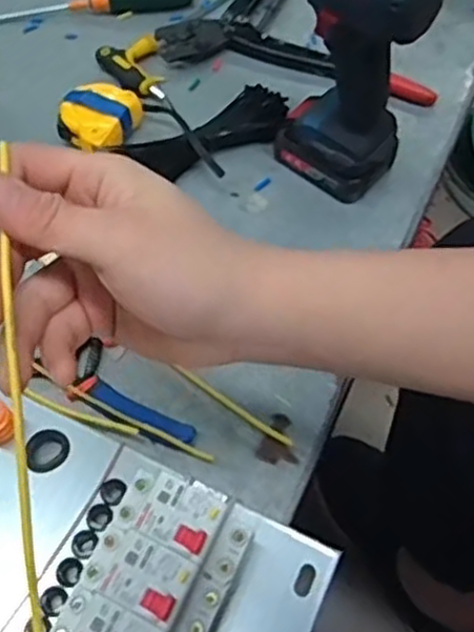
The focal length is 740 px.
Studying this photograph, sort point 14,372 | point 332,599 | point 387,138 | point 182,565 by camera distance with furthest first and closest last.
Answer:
point 332,599, point 387,138, point 182,565, point 14,372

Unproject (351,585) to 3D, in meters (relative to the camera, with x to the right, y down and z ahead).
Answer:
(0.131, 0.307, 0.909)

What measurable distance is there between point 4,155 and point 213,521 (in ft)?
0.752

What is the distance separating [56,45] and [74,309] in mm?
478

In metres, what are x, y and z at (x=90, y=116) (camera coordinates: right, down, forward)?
(-0.127, -0.174, 0.627)

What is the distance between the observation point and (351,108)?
58.2 cm

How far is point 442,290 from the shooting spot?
0.329 metres

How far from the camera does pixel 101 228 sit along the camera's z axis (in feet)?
0.973

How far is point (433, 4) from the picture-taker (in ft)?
1.531

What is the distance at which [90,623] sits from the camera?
0.402m

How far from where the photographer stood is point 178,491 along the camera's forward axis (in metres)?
0.431

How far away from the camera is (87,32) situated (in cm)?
73.2

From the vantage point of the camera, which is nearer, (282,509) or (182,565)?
(182,565)

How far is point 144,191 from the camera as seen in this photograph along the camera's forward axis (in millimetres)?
319

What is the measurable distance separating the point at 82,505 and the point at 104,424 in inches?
2.18

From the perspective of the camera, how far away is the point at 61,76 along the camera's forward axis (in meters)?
0.704

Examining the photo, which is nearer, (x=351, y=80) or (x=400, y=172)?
(x=351, y=80)

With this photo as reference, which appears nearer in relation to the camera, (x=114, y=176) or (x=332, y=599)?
(x=114, y=176)

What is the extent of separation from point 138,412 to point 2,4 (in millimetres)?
497

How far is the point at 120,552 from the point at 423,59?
54.8cm

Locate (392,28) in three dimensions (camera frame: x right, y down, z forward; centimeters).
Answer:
(10.4, -19.2, 48.4)

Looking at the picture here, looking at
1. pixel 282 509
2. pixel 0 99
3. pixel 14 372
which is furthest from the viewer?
pixel 0 99

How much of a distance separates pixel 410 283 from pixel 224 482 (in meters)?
0.239
